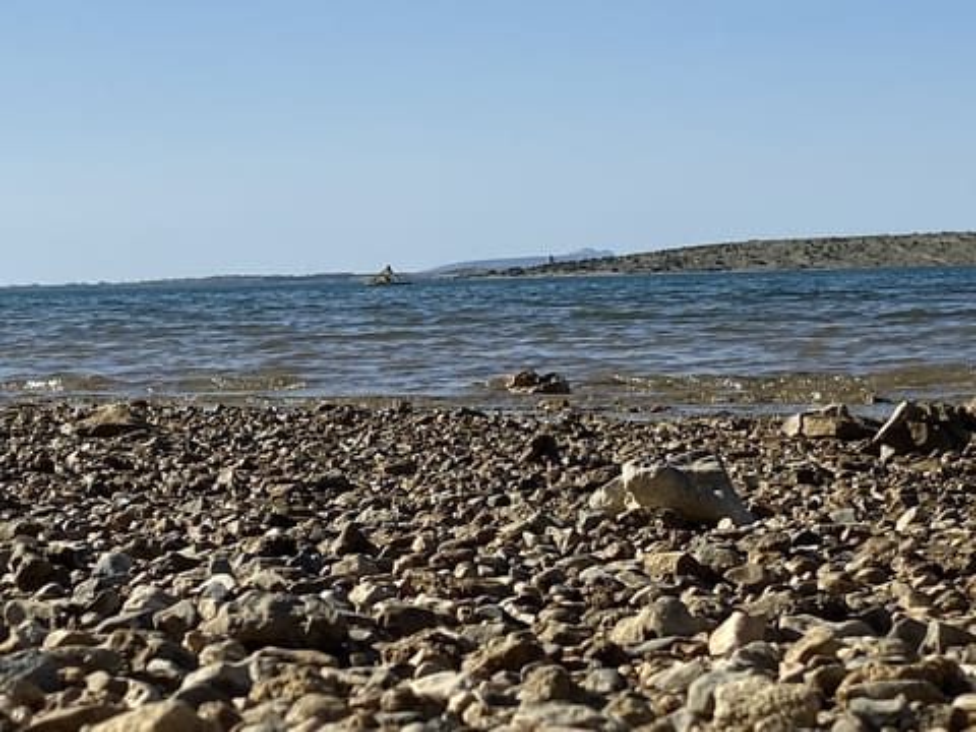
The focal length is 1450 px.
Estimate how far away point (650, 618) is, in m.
4.17
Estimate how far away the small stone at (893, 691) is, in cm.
328.9
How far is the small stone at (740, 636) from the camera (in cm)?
394.5
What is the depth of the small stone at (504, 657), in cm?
374.4
